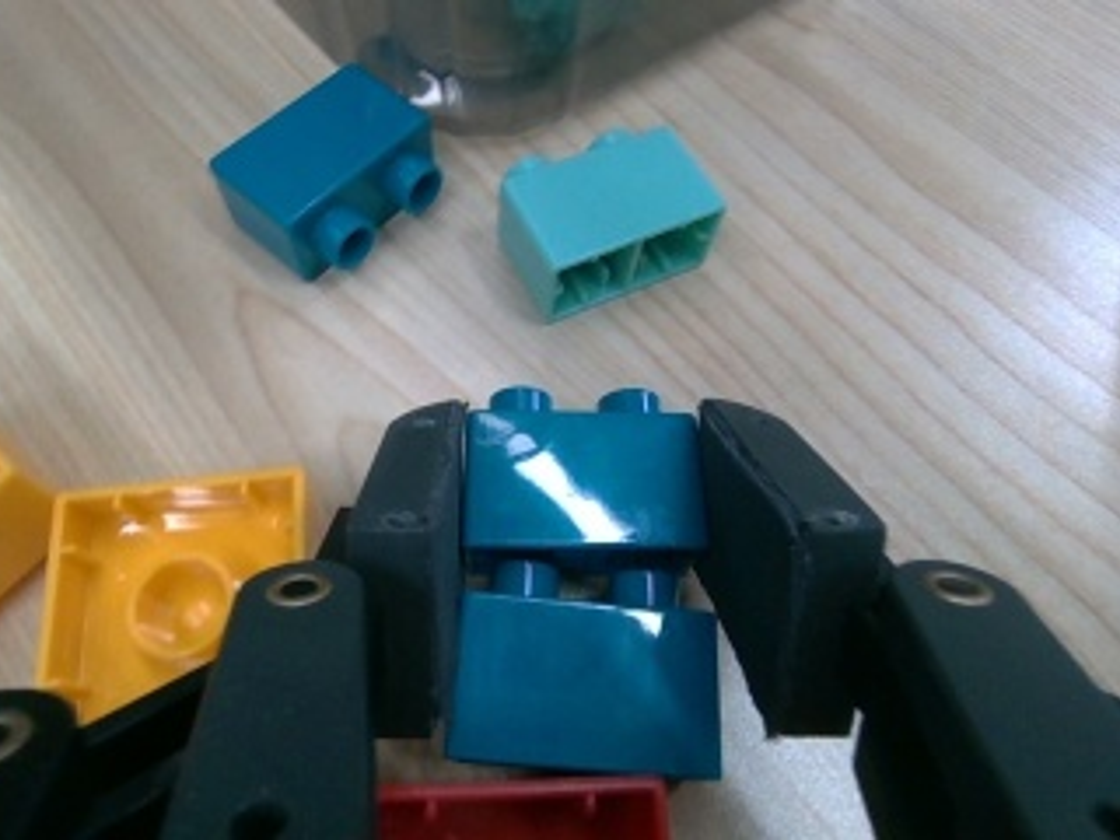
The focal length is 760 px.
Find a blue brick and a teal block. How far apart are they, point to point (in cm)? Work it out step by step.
Blue brick: at (334, 166), depth ≈ 12.0 cm
Teal block: at (610, 215), depth ≈ 11.8 cm
Offset in the image plane ≈ 4.4 cm
Depth offset = 12.0 - 11.8 = 0.2 cm
Total distance = √(offset in the image plane² + depth offset²) = √(4.4² + 0.2²) = 4.4 cm
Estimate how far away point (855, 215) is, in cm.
13.9
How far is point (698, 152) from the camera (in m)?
0.144
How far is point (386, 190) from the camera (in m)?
0.127
